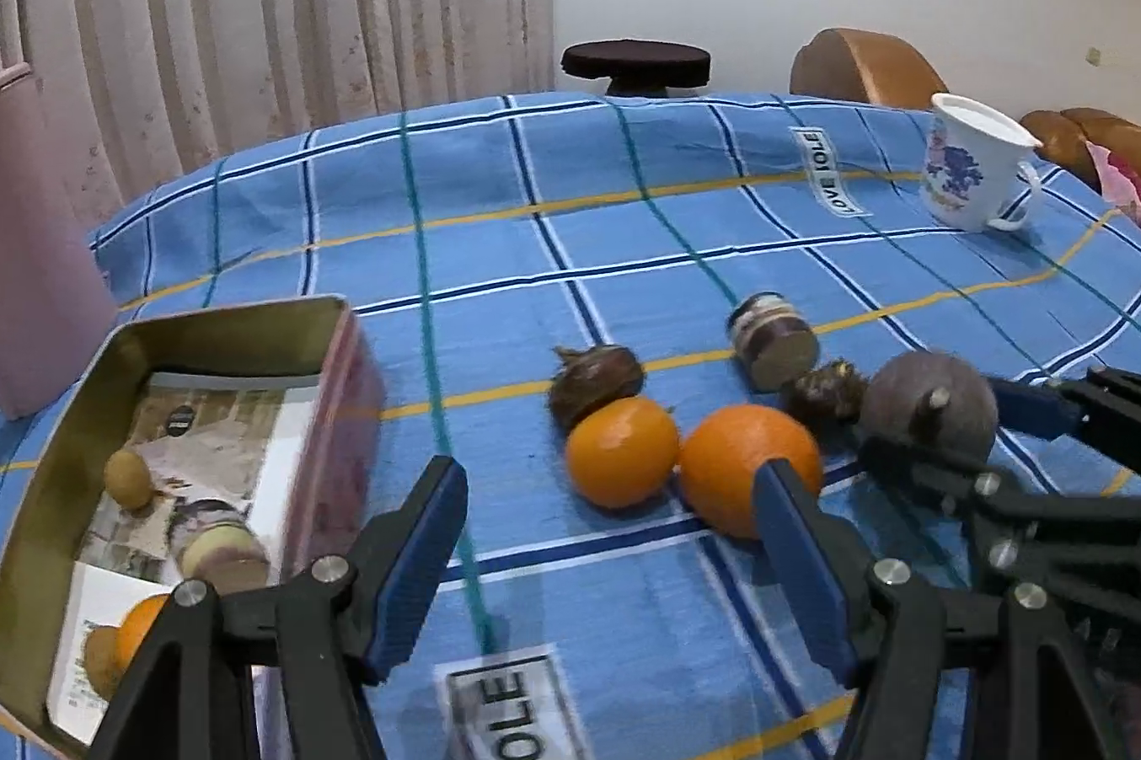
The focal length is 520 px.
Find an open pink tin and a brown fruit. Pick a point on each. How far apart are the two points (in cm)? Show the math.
Open pink tin: at (334, 439), depth: about 15.2 cm
Brown fruit: at (598, 379), depth: about 18.2 cm
Offset in the image plane: about 8.9 cm
Depth offset = 18.2 - 15.2 = 3.0 cm
Total distance = sqrt(offset in the image plane^2 + depth offset^2) = sqrt(8.9^2 + 3.0^2) = 9.4 cm
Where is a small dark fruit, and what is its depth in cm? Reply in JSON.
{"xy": [826, 393], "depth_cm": 18.2}
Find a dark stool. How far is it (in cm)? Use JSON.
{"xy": [636, 59], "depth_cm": 184.3}
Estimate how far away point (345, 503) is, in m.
0.15
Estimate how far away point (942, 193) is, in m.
0.36
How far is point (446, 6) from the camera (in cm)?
147.9
